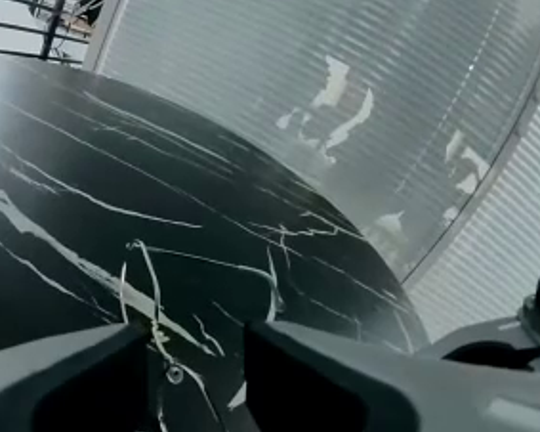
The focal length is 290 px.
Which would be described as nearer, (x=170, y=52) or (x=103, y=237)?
(x=103, y=237)

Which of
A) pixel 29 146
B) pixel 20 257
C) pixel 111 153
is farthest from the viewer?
pixel 111 153

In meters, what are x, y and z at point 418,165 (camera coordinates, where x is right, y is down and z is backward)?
(0.365, -0.116, -0.685)

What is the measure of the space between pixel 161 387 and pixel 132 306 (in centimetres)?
5.0

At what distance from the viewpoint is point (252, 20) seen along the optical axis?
0.626 metres

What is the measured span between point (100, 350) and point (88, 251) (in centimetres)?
12.5

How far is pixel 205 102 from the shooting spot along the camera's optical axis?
0.709 meters

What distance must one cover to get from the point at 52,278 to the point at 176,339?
0.262 ft

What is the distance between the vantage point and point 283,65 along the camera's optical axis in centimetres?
65.5

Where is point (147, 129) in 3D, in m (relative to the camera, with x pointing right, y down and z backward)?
(-0.184, -0.134, -0.399)

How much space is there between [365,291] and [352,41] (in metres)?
0.566

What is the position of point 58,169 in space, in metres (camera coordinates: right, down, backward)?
(-0.182, -0.039, -0.204)

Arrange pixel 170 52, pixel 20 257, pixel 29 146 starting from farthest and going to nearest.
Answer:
pixel 170 52, pixel 29 146, pixel 20 257

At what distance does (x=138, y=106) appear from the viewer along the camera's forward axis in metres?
0.468

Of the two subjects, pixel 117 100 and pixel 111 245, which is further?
pixel 117 100

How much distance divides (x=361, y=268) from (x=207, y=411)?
0.321 m

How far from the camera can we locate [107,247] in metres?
0.176

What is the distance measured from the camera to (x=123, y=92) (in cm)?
48.7

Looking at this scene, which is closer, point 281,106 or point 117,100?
point 117,100

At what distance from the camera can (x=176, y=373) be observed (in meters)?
0.138

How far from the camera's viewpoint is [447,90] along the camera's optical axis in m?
0.620

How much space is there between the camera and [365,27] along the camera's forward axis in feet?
1.972

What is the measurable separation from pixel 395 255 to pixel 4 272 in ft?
2.642
